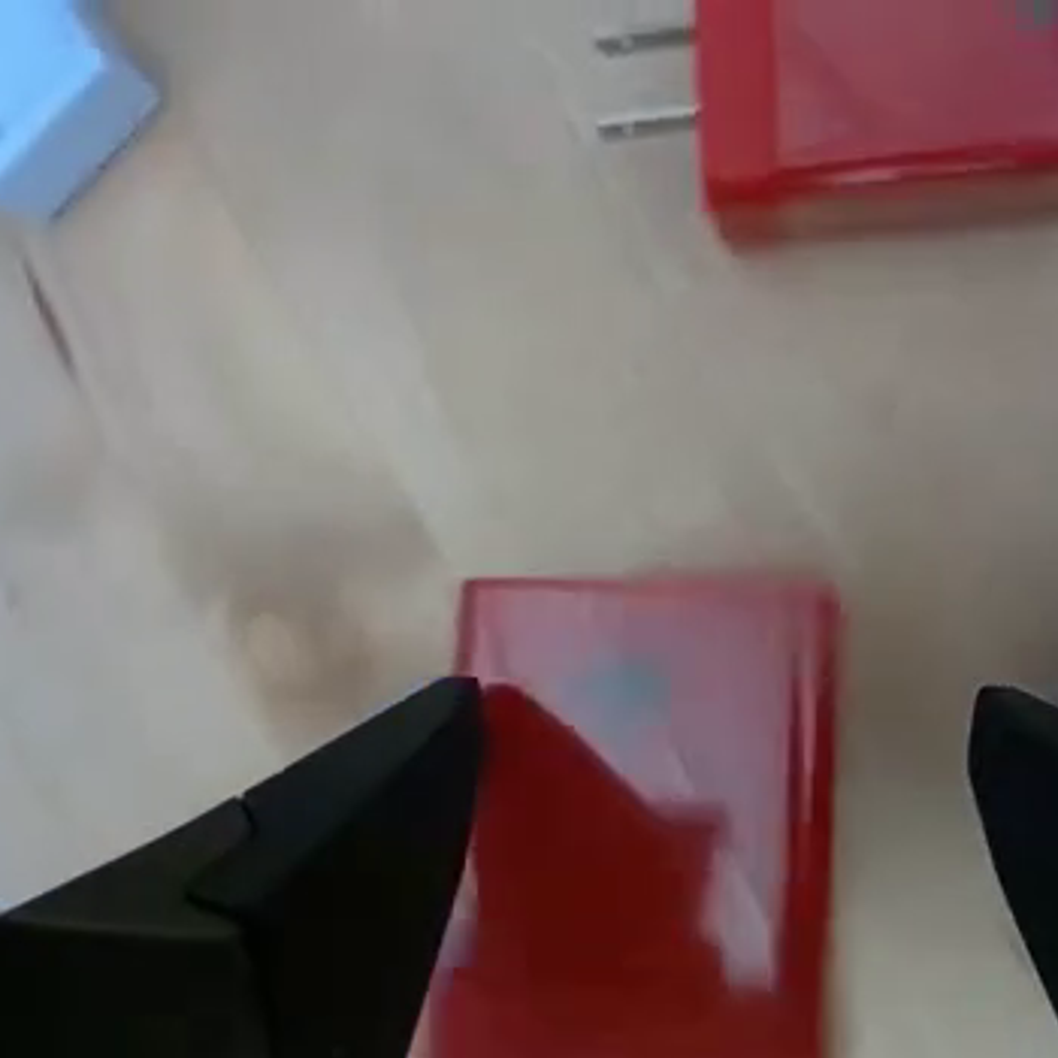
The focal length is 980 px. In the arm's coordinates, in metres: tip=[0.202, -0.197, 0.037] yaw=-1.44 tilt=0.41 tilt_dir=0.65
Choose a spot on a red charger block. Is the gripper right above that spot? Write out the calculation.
Red charger block: pixel (633, 953)
Spot straight below the gripper: (722, 724)
Gap right in the picture ≈ -0.009 m
Gap up in the picture ≈ -0.025 m
Picture right, in the arm's axes = (cos(yaw), sin(yaw)) = (cos(-1.44), sin(-1.44)) = (0.130, -0.991)
Picture up, in the arm's axes = (-sin(yaw), cos(yaw)) = (0.991, 0.130)
Move = gap right × picture right + gap up × picture up = -0.009 × (0.130, -0.991) + (-0.025) × (0.991, 0.130) = (-0.026, 0.006) m
Goal = tip + move = (0.202, -0.197) + (-0.026, 0.006) = (0.176, -0.191) m
Distance to move = √((-0.026)² + 0.006²) = 0.027 m
Lined up (within 0.02 m)? 0.027 ≥ 0.02, so no
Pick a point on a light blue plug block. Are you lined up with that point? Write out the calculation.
Light blue plug block: pixel (28, 92)
Spot straight below the gripper: (722, 724)
Gap right in the picture ≈ -0.122 m
Gap up in the picture ≈ 0.100 m
Picture right, in the arm's axes = (cos(yaw), sin(yaw)) = (cos(-1.44), sin(-1.44)) = (0.130, -0.991)
Picture up, in the arm's axes = (-sin(yaw), cos(yaw)) = (0.991, 0.130)
Move = gap right × picture right + gap up × picture up = -0.122 × (0.130, -0.991) + 0.100 × (0.991, 0.130) = (0.083, 0.134) m
Goal = tip + move = (0.202, -0.197) + (0.083, 0.134) = (0.285, -0.063) m
Distance to move = √(0.083² + 0.134²) = 0.158 m
Lined up (within 0.02 m)? 0.158 ≥ 0.02, so no
